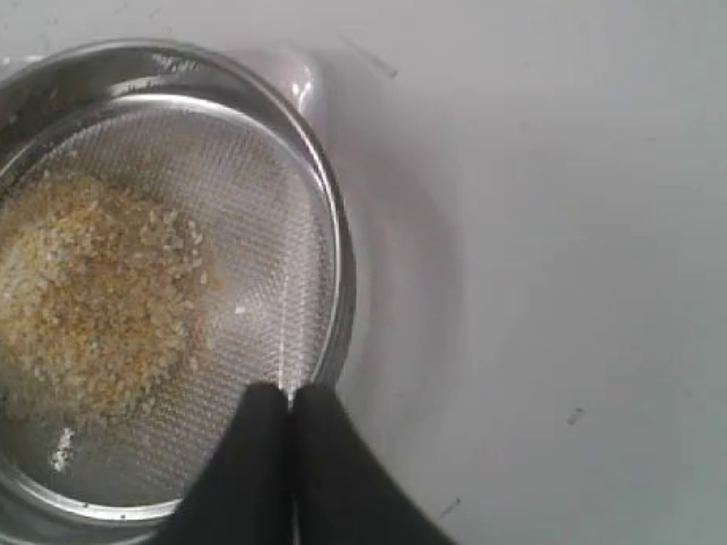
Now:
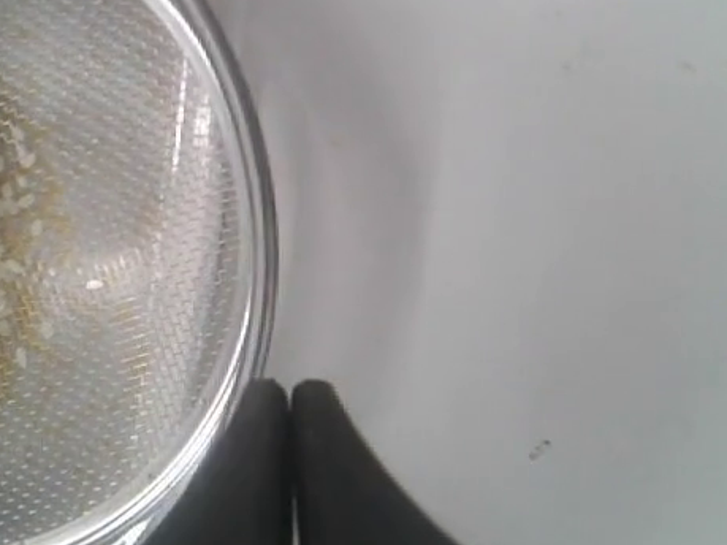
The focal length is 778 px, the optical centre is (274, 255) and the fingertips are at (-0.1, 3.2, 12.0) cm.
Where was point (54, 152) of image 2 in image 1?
[214, 242]
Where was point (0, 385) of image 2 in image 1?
[180, 385]
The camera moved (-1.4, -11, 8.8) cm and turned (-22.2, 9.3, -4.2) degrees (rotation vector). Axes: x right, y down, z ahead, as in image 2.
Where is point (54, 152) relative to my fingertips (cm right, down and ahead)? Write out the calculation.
Match in image 1: (214, 242)
Lens distortion: small
Corrected for the turn = (214, 242) rotated by (22.2, -9.3, 4.2) degrees = (85, -93)
Shift in y = -93 - 152 = -245 px
Pixels from centre = -93 - 255 = -348 px
Depth = (focal length × move down - pixels from centre × move ahead) / shift = (778 × (-11) - (-348) × 8.8) / (-245) = (-8558 - (-3062.4)) / (-245) = -5495.6 / (-245) = 22.4 cm
Right of the camera = (x - centre x) × depth / focal length = (54 - 274) × 22.4 / 778 = -6.3 cm
Down from the camera = (y - centre y) × depth / focal length = (152 - 255) × 22.4 / 778 = -3.0 cm
From the fingertips = (right, down, depth) - fingertips = (-6.3, -3.0, 22.4) - (-0.1, 3.2, 12.0) = (-6.2, -6.2, 10.4) cm
Between the fingers? no
